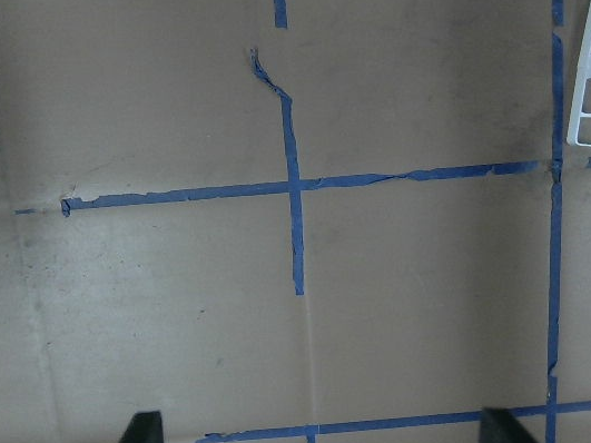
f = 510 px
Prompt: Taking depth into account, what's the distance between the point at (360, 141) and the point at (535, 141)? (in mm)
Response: ~158 mm

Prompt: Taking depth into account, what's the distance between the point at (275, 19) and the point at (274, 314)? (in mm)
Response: ~261 mm

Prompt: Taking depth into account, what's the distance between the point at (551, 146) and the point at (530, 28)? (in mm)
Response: ~104 mm

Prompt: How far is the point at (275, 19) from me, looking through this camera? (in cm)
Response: ~43.9 cm

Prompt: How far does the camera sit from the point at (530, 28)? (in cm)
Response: ~45.0 cm

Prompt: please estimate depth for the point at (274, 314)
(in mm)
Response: ~480 mm

